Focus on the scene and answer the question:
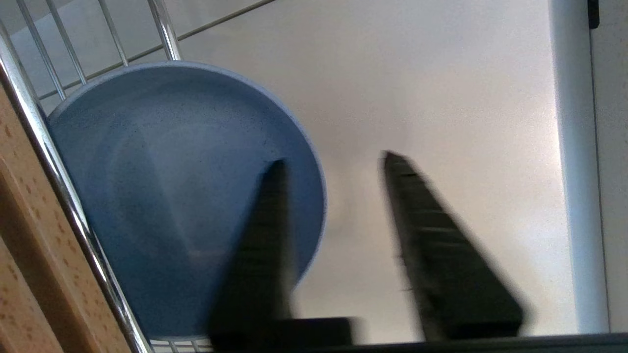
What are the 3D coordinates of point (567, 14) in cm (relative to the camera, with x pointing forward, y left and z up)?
(18.4, -14.9, 9.7)

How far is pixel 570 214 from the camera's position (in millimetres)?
217

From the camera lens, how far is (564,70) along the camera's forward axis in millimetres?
194

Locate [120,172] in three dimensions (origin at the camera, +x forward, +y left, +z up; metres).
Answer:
(0.150, 0.090, 0.004)

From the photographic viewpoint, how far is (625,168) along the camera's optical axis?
7.56 inches

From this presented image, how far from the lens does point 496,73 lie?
20.7 centimetres

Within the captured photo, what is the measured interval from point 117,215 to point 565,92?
26.4 centimetres

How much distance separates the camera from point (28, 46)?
0.28m

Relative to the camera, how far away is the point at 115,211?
15.0cm

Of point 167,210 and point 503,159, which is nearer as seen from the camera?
point 167,210

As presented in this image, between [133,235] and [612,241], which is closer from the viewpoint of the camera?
[133,235]

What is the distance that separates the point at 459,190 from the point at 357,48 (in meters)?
0.13

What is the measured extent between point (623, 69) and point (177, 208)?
0.825 ft

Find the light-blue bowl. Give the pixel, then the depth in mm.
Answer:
(162, 186), 155 mm

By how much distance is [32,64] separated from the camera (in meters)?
0.29

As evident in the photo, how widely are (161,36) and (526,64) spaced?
0.26m

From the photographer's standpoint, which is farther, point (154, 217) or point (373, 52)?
point (373, 52)
